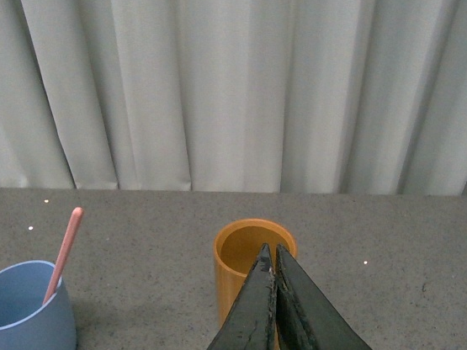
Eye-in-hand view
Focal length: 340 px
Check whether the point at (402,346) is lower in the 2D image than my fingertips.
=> yes
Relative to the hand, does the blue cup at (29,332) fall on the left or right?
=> left
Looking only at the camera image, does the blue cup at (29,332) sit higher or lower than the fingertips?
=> lower
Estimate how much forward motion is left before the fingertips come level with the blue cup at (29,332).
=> about 0.109 m
